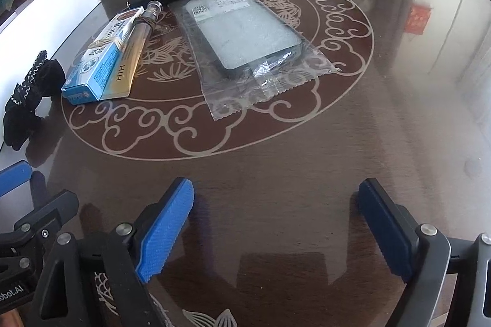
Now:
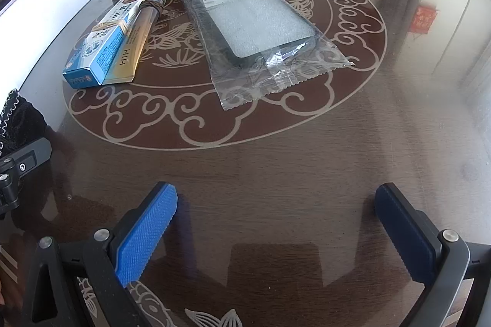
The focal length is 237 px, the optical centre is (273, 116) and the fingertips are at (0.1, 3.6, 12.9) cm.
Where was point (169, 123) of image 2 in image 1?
[164, 134]
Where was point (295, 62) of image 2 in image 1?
[281, 71]
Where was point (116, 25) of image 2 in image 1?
[111, 42]
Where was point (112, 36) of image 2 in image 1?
[108, 53]
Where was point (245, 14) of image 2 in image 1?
[233, 26]
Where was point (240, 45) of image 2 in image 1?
[228, 57]
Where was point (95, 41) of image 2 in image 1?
[91, 58]
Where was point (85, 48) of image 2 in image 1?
[82, 65]
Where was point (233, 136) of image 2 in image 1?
[224, 144]
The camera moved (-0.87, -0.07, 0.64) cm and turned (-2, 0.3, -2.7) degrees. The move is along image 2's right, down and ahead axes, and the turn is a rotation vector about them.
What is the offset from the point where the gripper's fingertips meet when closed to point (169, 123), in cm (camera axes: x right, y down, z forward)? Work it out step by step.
Same point in image 1: (164, 134)
Lens distortion: small
Without the rotation = (164, 134) rotated by (2, -0.3, 2.7) degrees = (162, 121)
Parallax in x = 162 - 169 = -7 px, too small to triangulate
Depth ~ 14.1 cm
Right of the camera ~ -6.6 cm
Down from the camera ~ 0.4 cm
Offset = (right, down, depth) - fingertips = (-6.6, 0.4, 14.1) - (0.1, 3.6, 12.9) = (-6.7, -3.2, 1.2) cm
Would closing now pinch that exact spot? no
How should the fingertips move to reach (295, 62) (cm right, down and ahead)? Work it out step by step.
Same point in image 1: (281, 71)
Lens distortion: small
Without the rotation = (281, 71) rotated by (2, -0.3, 2.7) degrees = (282, 63)
Parallax in x = 282 - 295 = -13 px
Pixels from centre = 282 - 273 = 9 px
Depth = (focal length * move right - pixels from centre * move ahead) / parallax = (237 * (-0.87) - 9 * 0.64) / (-13) = (-206.19 - 5.76) / (-13) = -211.95 / (-13) = 16.3 cm
Right of the camera = (x - centre x) * depth / focal length = (295 - 273) * 16.3 / 237 = 1.5 cm
Down from the camera = (y - centre y) * depth / focal length = (62 - 116) * 16.3 / 237 = -3.7 cm
Offset = (right, down, depth) - fingertips = (1.5, -3.7, 16.3) - (0.1, 3.6, 12.9) = (1.4, -7.3, 3.4) cm
Would closing now pinch that exact spot? no
